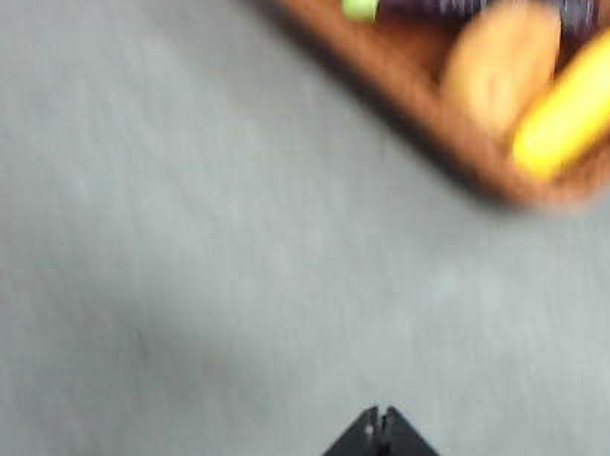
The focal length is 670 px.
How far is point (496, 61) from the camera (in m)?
0.413
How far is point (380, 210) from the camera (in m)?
0.427
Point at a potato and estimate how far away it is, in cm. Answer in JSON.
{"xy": [499, 66], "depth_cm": 41.2}
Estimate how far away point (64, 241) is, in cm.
40.1
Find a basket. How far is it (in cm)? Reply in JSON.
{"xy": [387, 63], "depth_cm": 41.0}
